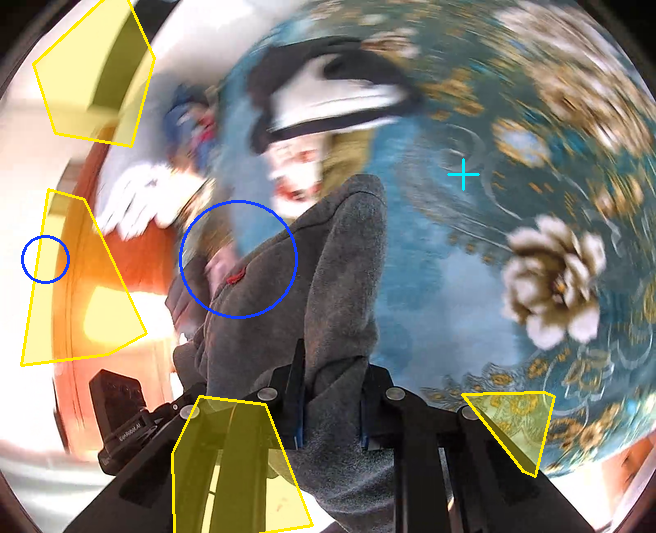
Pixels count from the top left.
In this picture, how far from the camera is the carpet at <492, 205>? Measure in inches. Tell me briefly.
10.5 inches.
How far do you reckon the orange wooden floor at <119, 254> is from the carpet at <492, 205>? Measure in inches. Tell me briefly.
The distance is about 49.4 inches.
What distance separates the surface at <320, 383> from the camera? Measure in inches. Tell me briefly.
I'd say 3.7 inches.
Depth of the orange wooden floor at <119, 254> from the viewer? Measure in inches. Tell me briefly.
Close to 32.3 inches.
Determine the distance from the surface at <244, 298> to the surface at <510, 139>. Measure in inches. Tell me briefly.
My estimate is 15.1 inches.
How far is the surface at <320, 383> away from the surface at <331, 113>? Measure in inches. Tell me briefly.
Roughly 15.5 inches in a straight line.
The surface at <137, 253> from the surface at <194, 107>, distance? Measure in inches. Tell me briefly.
roughly 30.1 inches
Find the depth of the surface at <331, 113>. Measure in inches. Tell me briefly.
13.3 inches, roughly.
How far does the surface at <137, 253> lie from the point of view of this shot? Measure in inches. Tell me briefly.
Maybe 35.2 inches.
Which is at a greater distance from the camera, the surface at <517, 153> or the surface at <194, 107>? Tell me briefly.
It would be the surface at <194, 107>.
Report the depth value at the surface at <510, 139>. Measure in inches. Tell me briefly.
Its depth is about 9.6 inches.
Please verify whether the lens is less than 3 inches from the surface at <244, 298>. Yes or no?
no
